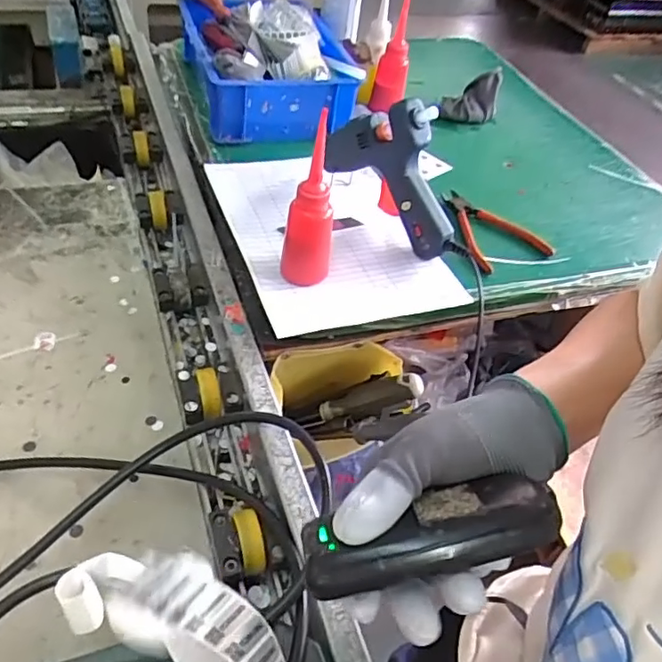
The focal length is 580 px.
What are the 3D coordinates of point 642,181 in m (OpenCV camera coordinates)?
(0.440, -0.210, 0.822)

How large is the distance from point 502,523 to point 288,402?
43.3 centimetres

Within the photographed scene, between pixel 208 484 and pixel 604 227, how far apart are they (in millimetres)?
570

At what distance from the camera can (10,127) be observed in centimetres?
102.2

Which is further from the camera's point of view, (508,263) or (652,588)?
(508,263)

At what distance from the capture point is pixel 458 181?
767 millimetres

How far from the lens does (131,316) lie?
656 millimetres

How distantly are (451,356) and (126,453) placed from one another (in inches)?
22.95

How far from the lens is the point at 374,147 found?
2.043 ft

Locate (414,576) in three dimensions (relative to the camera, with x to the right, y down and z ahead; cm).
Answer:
(3.6, 10.5, 24.9)

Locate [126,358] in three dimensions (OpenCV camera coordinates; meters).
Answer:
(-0.215, 0.029, 0.614)

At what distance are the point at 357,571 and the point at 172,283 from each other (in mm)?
435

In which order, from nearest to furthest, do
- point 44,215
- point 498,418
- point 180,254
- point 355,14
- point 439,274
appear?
point 498,418, point 439,274, point 180,254, point 44,215, point 355,14

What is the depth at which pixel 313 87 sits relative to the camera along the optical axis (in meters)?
0.739

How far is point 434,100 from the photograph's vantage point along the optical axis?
39.78 inches

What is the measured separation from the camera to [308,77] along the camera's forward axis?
2.482ft

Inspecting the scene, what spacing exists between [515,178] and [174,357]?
0.511 m

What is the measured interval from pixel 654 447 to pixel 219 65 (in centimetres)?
66.4

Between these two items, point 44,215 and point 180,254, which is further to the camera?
point 44,215

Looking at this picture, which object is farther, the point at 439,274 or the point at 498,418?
the point at 439,274

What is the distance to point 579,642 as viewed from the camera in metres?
0.255

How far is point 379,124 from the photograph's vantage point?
612 mm

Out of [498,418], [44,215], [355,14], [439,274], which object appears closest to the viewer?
[498,418]
